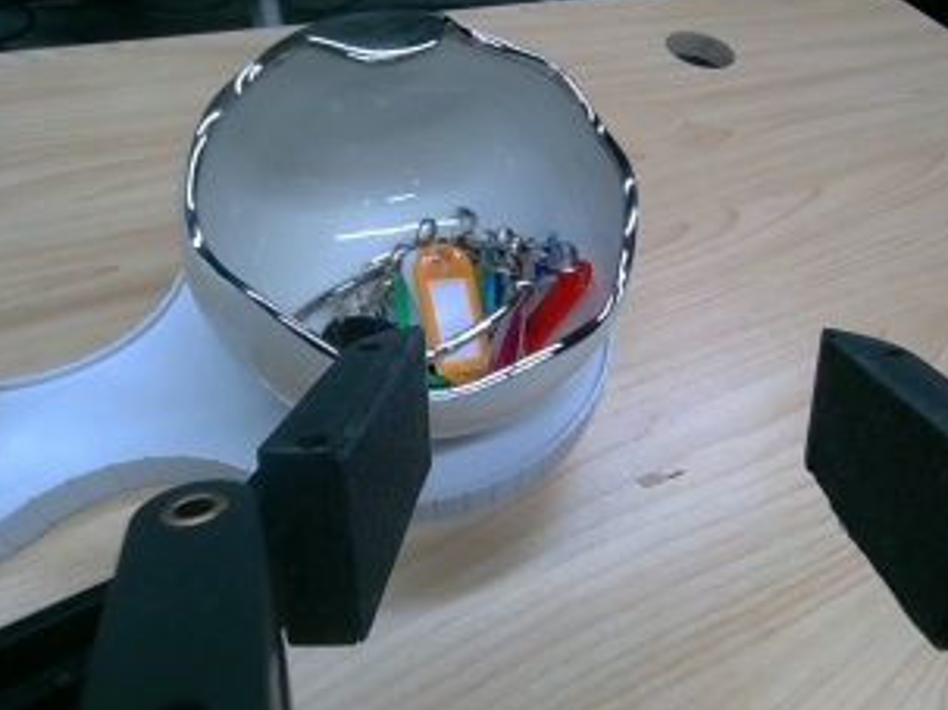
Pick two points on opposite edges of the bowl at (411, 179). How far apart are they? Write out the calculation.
Physical span ≈ 12.5 cm
Edges: (186, 166), (630, 270)
Span in pixels = √((630 - 186)² + (270 - 166)²) = 456 px
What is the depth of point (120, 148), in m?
0.32
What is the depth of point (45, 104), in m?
0.33
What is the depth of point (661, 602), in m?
0.22
